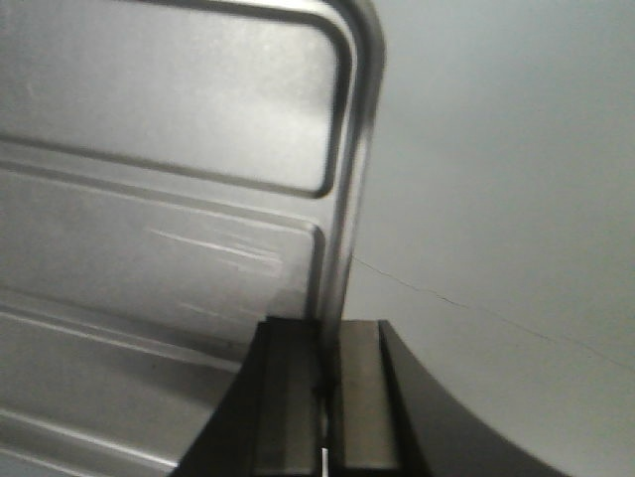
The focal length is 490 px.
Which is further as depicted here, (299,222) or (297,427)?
(299,222)

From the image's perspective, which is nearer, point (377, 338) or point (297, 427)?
point (297, 427)

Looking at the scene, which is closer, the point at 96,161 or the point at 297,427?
the point at 297,427

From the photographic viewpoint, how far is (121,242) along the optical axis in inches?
4.80

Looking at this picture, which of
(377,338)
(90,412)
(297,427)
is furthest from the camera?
(90,412)

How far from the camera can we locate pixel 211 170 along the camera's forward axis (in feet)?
0.38

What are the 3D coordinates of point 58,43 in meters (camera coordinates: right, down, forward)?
(-0.059, -0.041, 0.115)

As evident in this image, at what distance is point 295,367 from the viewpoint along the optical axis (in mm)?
94

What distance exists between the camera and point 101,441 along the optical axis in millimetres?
138

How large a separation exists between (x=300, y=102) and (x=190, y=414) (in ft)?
0.28

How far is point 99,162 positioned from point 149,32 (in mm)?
33

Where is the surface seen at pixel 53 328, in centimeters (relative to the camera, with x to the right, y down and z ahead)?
(-7.0, 2.8, 13.3)

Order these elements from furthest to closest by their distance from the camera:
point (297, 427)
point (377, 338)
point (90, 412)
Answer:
point (90, 412) → point (377, 338) → point (297, 427)

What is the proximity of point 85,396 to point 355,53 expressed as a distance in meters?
0.11

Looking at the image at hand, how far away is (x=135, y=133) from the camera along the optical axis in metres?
0.12

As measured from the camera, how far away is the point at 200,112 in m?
0.11

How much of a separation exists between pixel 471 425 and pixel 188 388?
0.260ft

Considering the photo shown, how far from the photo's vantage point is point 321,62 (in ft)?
0.34

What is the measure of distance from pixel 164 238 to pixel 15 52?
0.06 m

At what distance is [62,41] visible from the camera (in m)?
0.12

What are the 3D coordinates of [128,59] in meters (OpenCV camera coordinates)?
(-0.043, -0.037, 0.113)

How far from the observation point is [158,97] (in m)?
0.11
